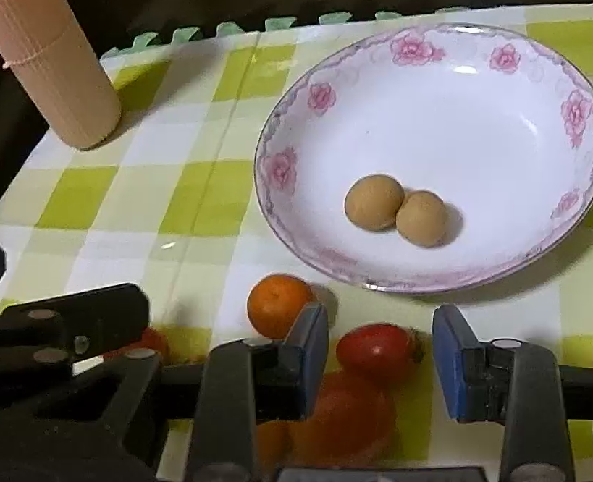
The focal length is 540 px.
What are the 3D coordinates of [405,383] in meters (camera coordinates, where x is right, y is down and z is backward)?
(0.047, 0.063, -0.229)

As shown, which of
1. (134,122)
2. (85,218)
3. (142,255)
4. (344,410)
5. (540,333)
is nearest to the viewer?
(344,410)

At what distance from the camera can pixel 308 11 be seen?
0.401m

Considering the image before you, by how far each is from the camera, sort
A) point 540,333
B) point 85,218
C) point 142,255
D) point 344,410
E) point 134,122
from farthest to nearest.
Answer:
1. point 134,122
2. point 85,218
3. point 142,255
4. point 540,333
5. point 344,410

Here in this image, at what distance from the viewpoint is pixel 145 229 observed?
0.326 meters

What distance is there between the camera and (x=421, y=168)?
284 mm

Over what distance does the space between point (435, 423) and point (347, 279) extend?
0.072 m

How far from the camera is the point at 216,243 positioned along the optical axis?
30.4cm

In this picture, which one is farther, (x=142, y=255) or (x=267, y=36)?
(x=267, y=36)

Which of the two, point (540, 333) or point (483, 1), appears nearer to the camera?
point (540, 333)

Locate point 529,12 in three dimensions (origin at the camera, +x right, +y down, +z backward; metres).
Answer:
(0.161, -0.160, -0.329)

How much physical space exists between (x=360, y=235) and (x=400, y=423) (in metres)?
0.096

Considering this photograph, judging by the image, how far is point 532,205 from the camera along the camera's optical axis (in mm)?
243

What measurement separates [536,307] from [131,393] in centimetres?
19.7

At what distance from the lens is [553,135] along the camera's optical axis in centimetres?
25.7

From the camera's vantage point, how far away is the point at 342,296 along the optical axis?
0.263m

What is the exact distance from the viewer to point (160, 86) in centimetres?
40.9

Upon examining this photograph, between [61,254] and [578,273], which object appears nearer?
[578,273]

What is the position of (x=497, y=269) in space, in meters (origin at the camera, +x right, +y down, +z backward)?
(0.082, 0.013, -0.211)

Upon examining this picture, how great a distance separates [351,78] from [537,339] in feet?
0.620

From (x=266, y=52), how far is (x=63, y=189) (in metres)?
0.184

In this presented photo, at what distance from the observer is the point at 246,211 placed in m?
0.311

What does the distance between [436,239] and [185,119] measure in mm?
214
